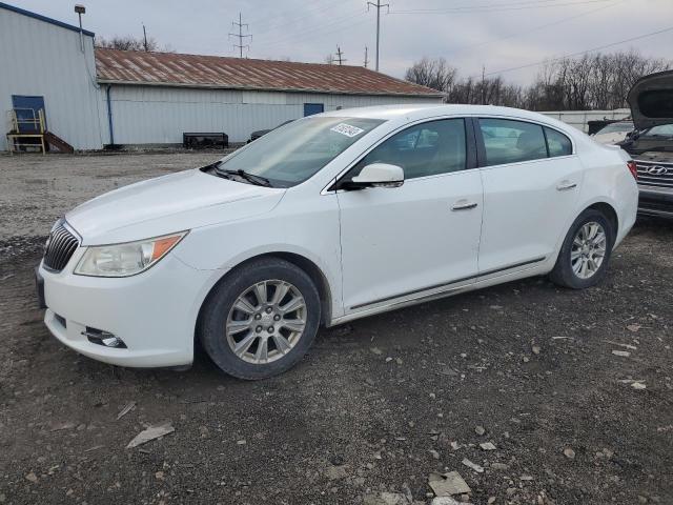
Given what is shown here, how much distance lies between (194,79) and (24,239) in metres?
22.4

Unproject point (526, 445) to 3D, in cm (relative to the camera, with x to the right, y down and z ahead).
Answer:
(96, 98, 271)

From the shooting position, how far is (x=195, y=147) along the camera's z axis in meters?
26.2

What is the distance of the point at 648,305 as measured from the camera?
4617mm

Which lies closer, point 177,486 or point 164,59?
point 177,486

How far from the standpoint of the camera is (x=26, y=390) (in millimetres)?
3139

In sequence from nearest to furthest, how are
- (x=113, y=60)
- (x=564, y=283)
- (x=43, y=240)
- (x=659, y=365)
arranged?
(x=659, y=365)
(x=564, y=283)
(x=43, y=240)
(x=113, y=60)

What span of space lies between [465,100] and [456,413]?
82657 mm

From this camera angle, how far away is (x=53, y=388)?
3166 millimetres

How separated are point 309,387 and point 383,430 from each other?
598mm

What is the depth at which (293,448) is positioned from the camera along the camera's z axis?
267cm

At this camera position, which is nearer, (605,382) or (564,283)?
(605,382)

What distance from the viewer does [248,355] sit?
323 cm

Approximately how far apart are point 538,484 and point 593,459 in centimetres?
38

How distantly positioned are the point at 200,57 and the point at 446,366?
103ft

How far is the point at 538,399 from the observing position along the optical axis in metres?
3.13

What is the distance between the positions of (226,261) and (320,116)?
198 centimetres

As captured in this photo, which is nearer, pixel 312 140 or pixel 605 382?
pixel 605 382

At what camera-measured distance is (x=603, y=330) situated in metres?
4.10

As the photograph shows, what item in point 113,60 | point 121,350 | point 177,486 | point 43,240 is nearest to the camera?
point 177,486

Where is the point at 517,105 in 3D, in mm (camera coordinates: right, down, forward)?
(24835, -20084, 73000)

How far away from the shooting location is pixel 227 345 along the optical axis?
123 inches

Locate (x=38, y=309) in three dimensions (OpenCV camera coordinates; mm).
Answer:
(-2409, 463, 4309)
